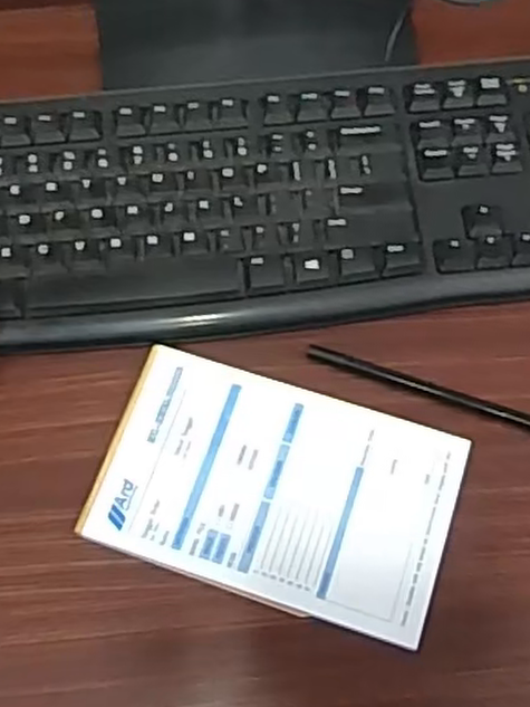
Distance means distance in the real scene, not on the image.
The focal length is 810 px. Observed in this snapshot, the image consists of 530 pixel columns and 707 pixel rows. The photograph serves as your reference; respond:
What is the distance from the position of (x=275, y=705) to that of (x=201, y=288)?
0.684 ft

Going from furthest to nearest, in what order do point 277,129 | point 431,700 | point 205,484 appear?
point 277,129 > point 205,484 > point 431,700

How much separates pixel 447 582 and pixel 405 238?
7.01 inches

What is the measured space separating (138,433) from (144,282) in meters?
0.081

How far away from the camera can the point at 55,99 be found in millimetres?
480

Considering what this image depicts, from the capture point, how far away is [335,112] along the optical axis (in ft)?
1.539

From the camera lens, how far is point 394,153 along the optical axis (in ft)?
1.490

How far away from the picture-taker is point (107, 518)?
38.0cm

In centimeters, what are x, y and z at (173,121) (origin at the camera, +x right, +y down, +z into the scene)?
(-5.1, -12.8, 46.6)

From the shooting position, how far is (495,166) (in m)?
0.454

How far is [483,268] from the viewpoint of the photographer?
431 mm

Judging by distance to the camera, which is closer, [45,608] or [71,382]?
[45,608]

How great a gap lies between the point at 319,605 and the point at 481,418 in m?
0.126

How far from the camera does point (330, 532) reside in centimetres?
37.9

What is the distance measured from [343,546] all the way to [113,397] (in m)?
0.140

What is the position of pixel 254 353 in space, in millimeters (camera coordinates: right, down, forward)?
(-5, 0, 421)

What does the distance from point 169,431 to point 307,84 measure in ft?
0.712

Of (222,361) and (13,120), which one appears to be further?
(13,120)

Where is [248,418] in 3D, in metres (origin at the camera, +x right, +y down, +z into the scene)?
(-0.008, 0.032, 0.403)

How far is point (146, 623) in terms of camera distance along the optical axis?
36.8 cm

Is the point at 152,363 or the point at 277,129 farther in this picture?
the point at 277,129

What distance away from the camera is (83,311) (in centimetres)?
42.1

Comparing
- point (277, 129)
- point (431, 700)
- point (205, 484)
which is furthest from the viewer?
point (277, 129)
